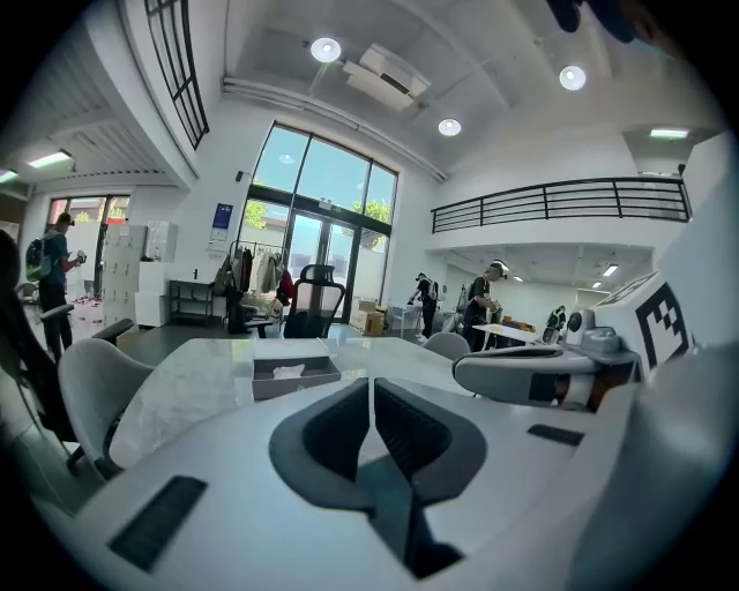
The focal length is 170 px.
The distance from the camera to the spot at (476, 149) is 11.3 ft.
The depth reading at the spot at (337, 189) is 12.0 ft.
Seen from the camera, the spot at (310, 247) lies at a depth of 11.7 ft.
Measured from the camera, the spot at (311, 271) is 4.7 ft away.
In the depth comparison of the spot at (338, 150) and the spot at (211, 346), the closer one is the spot at (211, 346).
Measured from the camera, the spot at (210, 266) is 7.8 ft away.
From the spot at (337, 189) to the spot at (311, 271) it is 10.3 ft.
